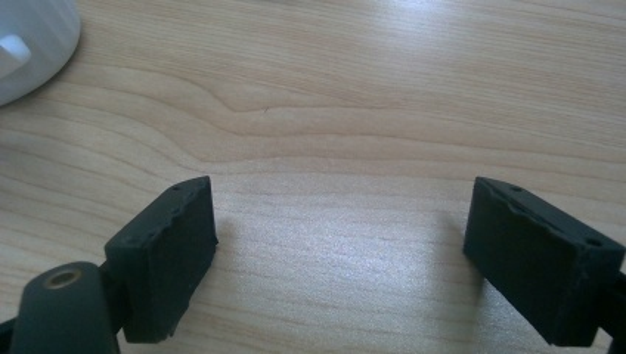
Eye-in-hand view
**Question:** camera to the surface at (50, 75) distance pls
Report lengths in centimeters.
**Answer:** Roughly 13.5 cm.

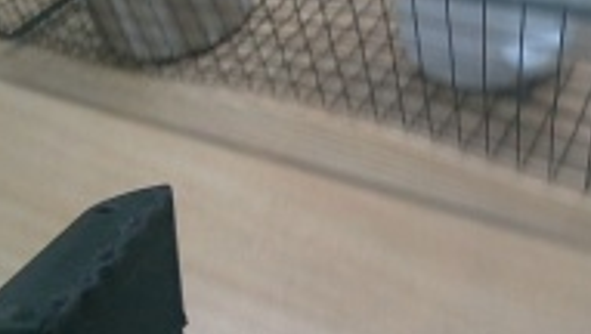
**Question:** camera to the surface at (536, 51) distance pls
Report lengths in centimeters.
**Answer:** Roughly 25.1 cm.

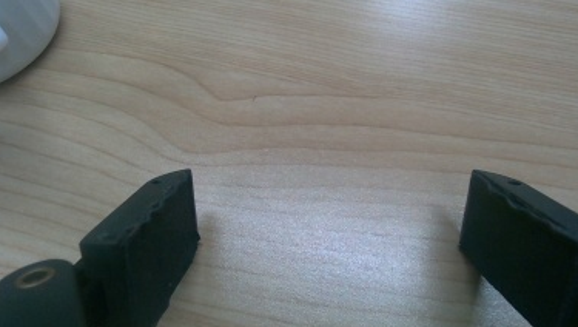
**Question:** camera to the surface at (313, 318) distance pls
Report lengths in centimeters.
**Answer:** Roughly 9.3 cm.

